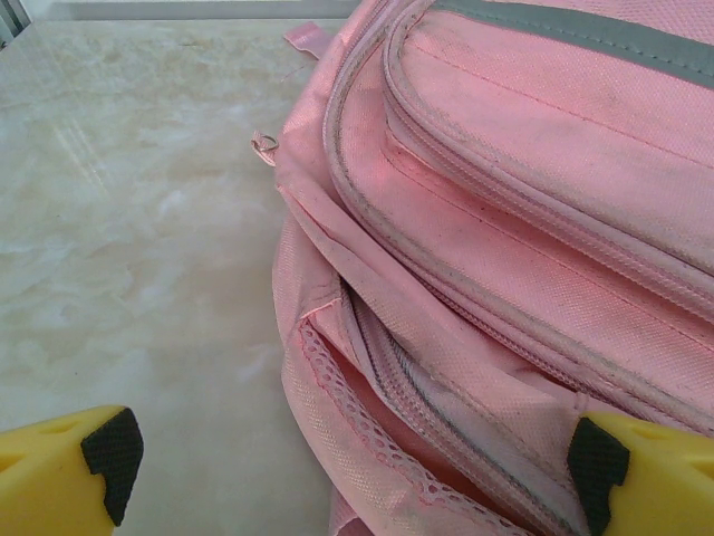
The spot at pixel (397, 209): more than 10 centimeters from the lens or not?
Yes.
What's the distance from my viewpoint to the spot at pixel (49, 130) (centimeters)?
Depth: 27.5 centimeters.
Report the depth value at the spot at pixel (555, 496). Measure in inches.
The spot at pixel (555, 496) sits about 3.8 inches away.
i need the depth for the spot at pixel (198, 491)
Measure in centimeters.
The depth is 14.3 centimeters.
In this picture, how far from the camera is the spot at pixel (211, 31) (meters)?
The spot at pixel (211, 31) sits about 0.358 meters away.
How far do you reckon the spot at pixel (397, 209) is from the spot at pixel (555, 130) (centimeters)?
Around 5.1 centimeters, point to point.
